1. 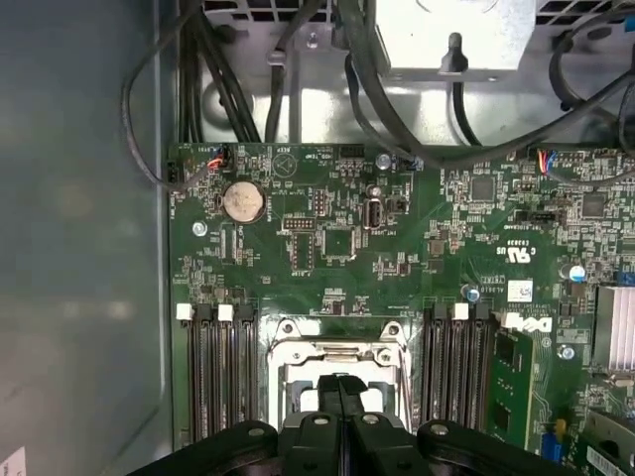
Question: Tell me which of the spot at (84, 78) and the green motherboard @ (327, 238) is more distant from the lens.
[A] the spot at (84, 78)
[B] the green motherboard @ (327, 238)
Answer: B

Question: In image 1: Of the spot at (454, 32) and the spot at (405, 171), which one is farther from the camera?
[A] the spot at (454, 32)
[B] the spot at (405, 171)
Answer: B

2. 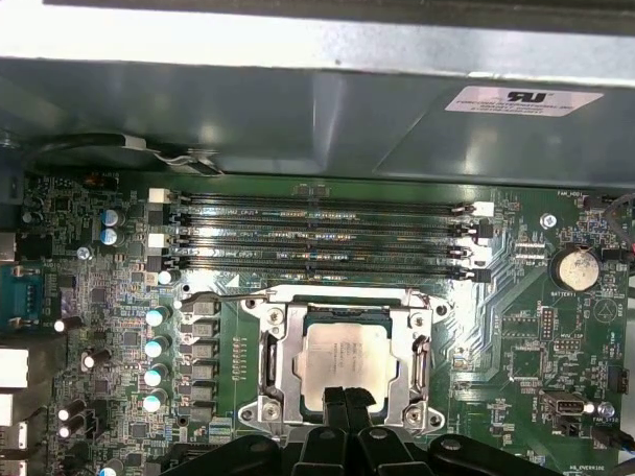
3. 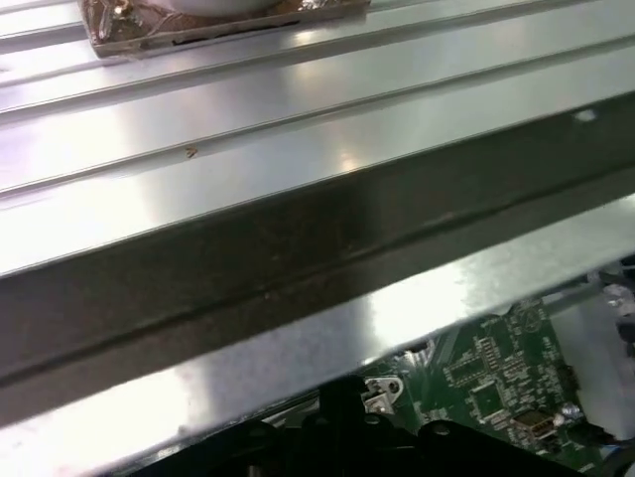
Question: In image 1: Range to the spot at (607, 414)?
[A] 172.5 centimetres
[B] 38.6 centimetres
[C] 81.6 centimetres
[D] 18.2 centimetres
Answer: D

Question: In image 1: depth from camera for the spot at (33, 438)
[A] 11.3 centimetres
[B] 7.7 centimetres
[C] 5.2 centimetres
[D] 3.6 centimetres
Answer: A

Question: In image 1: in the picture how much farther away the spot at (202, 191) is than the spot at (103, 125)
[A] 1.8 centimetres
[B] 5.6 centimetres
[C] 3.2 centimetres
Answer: B

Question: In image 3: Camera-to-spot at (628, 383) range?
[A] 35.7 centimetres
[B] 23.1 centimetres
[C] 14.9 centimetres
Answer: B

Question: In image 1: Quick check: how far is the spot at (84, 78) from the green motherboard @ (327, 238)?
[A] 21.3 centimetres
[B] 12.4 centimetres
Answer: B

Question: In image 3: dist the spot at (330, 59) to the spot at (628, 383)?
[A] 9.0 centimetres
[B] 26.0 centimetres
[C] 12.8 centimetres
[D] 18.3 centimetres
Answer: B

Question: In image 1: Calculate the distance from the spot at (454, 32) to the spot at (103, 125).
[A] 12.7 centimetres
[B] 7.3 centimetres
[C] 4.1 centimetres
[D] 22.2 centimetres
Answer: A

